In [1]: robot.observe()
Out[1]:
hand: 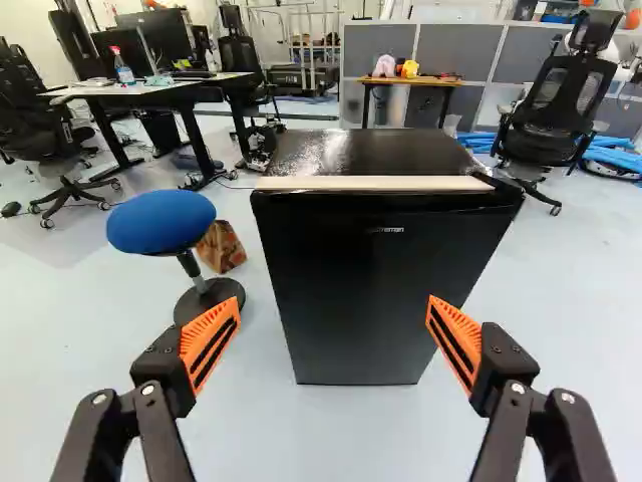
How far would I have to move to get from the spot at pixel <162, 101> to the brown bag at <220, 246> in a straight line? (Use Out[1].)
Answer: 99 centimetres
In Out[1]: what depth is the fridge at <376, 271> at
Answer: 50 centimetres
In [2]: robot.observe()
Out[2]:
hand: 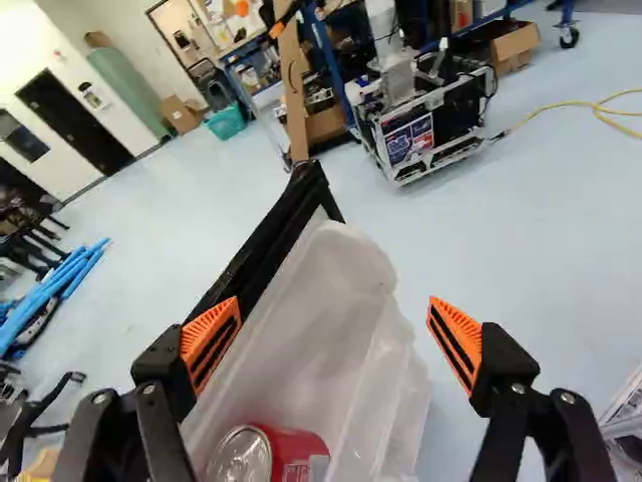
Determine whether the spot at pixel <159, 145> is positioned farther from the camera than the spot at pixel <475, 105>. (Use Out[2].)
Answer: yes
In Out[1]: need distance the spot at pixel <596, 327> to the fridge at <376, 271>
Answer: 129 centimetres
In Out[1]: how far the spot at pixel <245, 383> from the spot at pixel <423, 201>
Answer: 91 centimetres
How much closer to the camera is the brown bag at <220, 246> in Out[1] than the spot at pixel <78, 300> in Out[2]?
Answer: 85 centimetres
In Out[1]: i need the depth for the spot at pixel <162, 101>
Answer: 142 centimetres
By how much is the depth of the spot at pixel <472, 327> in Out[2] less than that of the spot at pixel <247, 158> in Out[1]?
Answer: 228 centimetres
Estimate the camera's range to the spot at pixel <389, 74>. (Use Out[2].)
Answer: 116 centimetres
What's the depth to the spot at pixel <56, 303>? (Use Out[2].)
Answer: 218 centimetres
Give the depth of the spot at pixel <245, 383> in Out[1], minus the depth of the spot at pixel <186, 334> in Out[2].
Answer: 78 centimetres
